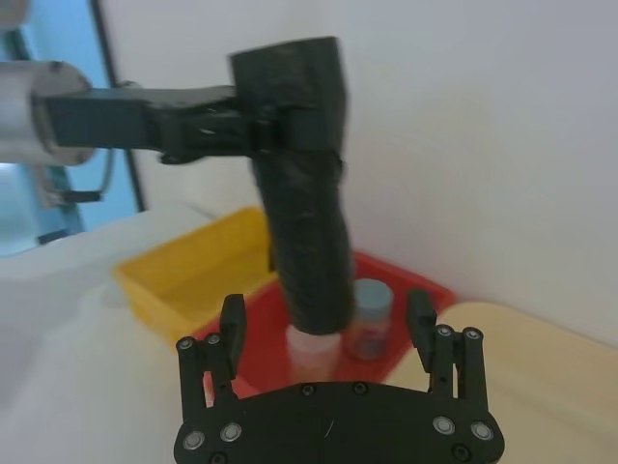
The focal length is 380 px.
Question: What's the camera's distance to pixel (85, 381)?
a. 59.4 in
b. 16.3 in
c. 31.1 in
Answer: b

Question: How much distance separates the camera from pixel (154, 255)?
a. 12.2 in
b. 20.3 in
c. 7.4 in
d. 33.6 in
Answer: b

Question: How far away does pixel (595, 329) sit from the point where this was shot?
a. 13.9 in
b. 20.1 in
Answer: a

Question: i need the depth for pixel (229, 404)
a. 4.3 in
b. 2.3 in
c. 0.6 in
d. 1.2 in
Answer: a

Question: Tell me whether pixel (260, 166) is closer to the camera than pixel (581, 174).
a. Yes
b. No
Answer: a

